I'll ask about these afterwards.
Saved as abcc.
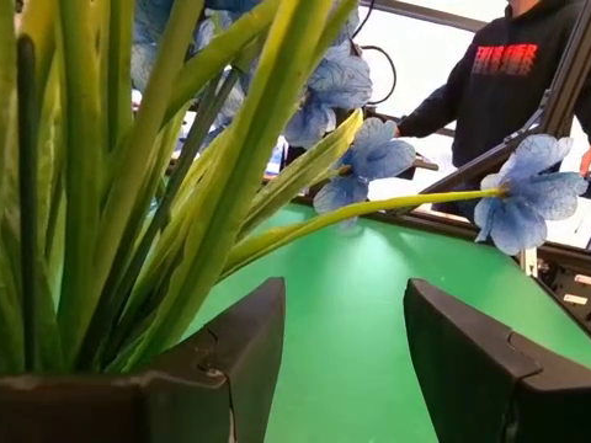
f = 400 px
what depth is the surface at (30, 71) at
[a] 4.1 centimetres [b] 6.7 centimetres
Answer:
b
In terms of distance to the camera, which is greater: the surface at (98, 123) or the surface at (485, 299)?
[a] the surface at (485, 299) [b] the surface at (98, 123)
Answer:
a
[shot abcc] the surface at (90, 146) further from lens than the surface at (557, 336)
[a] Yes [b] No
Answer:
b
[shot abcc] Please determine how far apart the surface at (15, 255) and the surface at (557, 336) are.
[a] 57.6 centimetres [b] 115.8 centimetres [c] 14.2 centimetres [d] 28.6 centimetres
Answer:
a
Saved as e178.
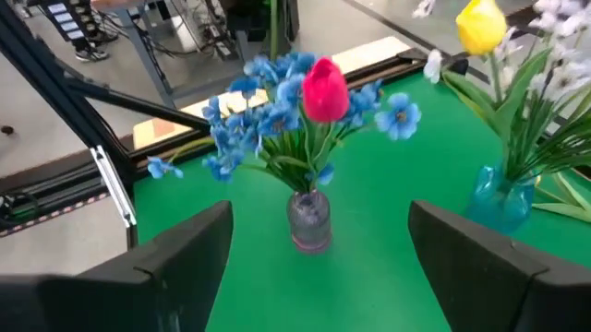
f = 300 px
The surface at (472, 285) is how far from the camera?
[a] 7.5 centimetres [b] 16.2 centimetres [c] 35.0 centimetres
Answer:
a
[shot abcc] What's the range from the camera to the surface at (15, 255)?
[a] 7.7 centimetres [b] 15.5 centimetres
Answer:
a
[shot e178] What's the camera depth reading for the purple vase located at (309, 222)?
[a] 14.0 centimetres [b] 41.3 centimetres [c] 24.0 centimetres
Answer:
b
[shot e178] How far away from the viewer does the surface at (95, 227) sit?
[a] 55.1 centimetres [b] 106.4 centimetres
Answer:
a
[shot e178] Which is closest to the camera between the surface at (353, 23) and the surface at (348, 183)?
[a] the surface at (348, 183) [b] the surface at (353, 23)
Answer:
a
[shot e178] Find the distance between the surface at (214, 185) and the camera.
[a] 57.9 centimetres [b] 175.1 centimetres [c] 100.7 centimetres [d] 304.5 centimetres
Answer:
a
